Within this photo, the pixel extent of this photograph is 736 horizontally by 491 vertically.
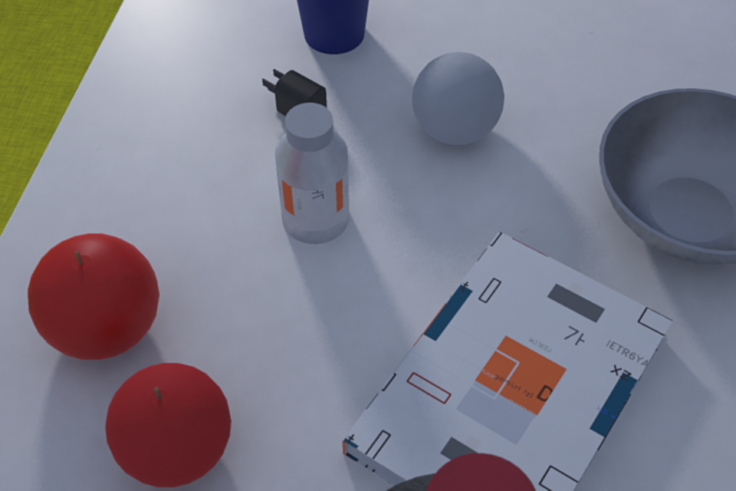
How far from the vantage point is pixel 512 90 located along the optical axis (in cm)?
78.4

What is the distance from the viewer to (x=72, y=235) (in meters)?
0.701

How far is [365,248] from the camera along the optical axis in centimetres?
69.5

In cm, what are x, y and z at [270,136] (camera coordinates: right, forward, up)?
(-7.3, 75.6, 8.2)

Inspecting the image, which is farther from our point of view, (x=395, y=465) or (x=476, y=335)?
(x=476, y=335)

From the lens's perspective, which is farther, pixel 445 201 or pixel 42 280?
pixel 445 201

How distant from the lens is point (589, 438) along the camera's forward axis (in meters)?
0.589

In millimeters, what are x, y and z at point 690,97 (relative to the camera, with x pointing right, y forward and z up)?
(229, 716, 105)

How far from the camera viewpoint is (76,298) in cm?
59.0

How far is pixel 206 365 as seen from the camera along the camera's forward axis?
640 mm

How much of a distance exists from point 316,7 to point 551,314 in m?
0.300

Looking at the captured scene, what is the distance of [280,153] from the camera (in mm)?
646

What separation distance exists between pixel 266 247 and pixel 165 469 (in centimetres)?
19.2

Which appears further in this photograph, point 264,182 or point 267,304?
point 264,182

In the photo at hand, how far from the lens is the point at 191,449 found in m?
0.551

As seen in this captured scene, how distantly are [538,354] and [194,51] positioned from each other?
38.1cm

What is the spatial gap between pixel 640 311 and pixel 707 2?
1.105 feet
